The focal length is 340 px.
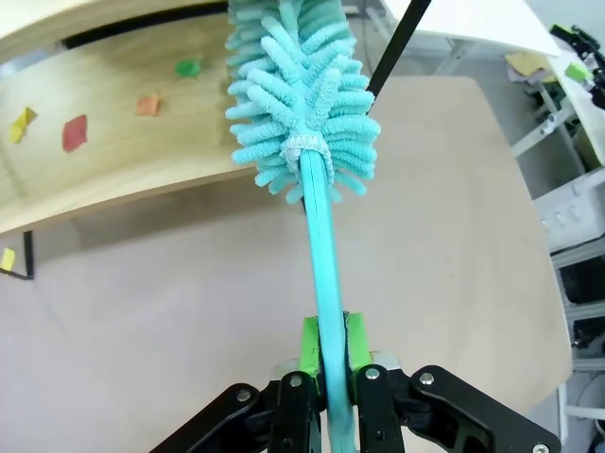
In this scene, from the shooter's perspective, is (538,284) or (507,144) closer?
(538,284)

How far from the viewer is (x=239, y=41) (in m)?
0.147

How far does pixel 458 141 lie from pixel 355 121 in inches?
18.33

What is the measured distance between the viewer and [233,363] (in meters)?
0.374

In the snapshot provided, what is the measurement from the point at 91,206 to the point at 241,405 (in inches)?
8.68

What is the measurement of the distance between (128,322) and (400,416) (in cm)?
36.1

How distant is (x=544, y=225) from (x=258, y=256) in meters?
1.753

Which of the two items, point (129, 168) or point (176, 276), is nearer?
point (129, 168)

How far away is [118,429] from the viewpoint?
0.323 metres

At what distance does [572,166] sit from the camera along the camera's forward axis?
1847 millimetres

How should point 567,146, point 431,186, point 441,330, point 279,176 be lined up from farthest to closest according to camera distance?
1. point 567,146
2. point 431,186
3. point 441,330
4. point 279,176

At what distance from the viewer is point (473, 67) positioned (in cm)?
181.3

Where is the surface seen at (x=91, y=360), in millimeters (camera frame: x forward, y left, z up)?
(337, 258, -154)

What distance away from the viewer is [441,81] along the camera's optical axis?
0.551 meters

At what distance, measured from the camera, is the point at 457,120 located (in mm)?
533

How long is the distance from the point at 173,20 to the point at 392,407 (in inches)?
14.62

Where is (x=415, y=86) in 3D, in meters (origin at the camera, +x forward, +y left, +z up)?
(0.532, -0.189, 0.251)

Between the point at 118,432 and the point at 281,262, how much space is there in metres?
0.300

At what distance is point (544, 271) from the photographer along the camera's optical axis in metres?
0.499

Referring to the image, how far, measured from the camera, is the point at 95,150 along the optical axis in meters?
0.241

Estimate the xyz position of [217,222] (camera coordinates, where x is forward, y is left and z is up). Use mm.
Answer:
(411, 107, 12)

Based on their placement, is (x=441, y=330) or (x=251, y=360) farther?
(x=441, y=330)

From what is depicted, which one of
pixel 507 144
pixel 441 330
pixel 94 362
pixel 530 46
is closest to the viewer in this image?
pixel 94 362
